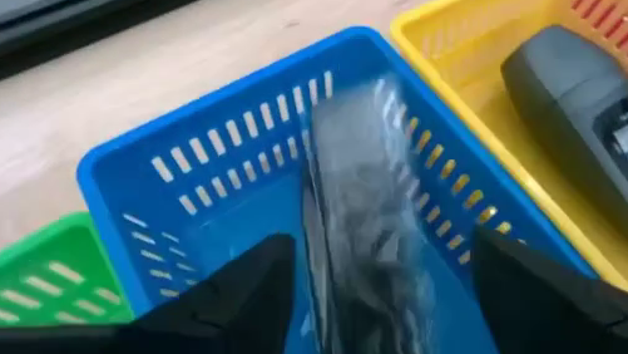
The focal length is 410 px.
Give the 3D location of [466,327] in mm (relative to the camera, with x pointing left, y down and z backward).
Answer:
(-60, 59, -155)

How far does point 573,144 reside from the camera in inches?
6.10

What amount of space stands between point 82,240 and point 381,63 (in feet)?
0.377

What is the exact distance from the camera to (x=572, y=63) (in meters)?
0.158

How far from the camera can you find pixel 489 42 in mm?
186

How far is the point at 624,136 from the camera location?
147 millimetres

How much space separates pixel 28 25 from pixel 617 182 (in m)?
0.276

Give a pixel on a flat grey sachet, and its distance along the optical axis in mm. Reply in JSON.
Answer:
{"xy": [359, 201], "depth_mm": 135}

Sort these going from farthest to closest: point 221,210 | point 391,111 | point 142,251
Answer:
point 221,210 > point 391,111 > point 142,251

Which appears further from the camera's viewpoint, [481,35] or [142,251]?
[481,35]

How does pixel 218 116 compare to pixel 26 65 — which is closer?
pixel 218 116

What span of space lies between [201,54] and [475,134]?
0.154m

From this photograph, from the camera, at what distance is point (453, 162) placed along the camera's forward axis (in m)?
0.140

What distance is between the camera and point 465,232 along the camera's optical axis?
0.493 ft

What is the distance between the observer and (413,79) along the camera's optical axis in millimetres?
139

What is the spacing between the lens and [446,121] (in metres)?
0.133

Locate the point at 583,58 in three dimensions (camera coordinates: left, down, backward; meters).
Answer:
(-0.111, -0.049, -0.157)

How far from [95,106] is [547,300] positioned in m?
0.213

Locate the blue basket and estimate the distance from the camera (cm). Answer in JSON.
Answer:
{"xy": [189, 153], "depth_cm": 14.8}
